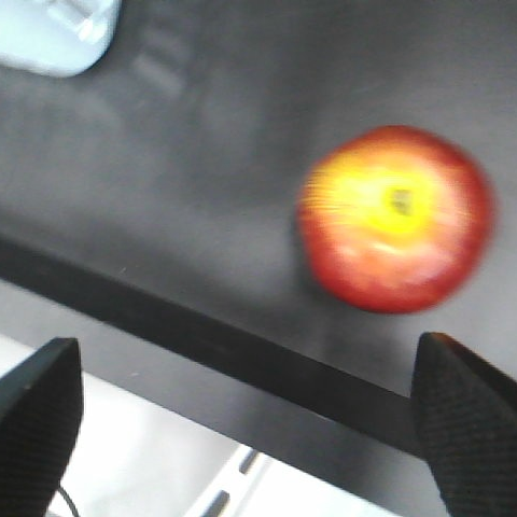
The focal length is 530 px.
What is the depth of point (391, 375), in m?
0.249
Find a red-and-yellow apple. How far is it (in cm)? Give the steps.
Position in the image: (395, 219)
Edges: (351, 304), (434, 137)
Apparent size = √((434 − 351)² + (304 − 137)²) = 186 px
Real size ≈ 7.1 cm
Depth = focal length × real size / apparent size = 530 × 7.1 / 186 = 20.2 cm
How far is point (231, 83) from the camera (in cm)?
27.0
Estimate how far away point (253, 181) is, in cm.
26.7
